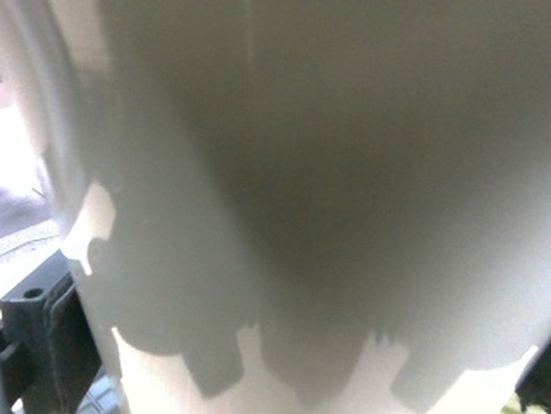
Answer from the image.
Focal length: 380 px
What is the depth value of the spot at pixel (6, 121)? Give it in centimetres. 133.6cm
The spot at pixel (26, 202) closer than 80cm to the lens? nope
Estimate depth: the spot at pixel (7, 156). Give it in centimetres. 137.1cm
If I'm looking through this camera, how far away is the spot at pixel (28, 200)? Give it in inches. 73.1in
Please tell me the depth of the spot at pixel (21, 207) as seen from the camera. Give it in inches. 70.7in
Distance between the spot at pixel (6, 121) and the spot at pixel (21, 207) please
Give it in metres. 0.622m
